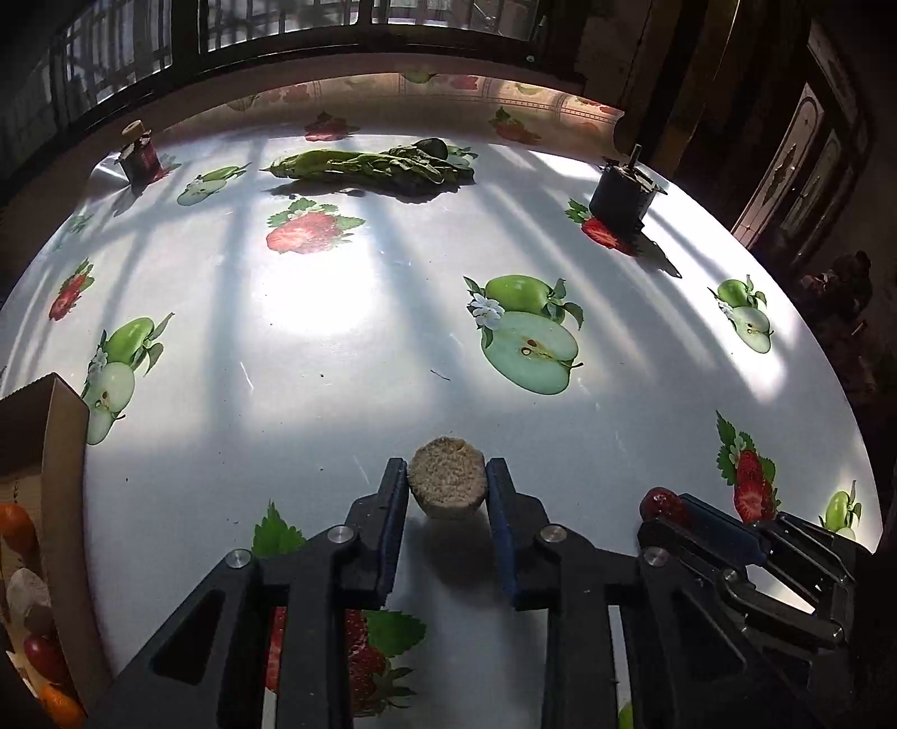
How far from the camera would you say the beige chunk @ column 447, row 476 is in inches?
4.3 in
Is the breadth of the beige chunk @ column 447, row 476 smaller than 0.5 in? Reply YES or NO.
NO
